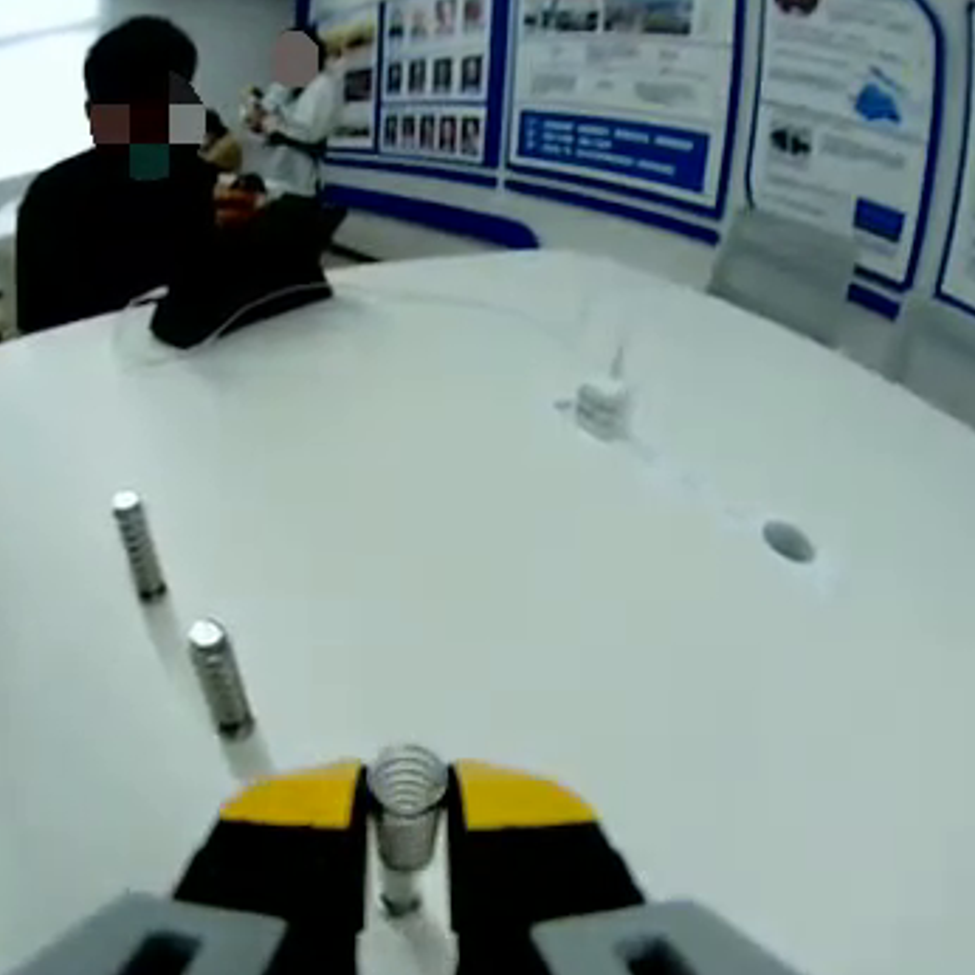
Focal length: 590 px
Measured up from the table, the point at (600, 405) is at 2.9 cm.
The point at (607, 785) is 0.0 cm above the table.
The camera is 20.6 cm above the table.
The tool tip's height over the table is 8.5 cm.
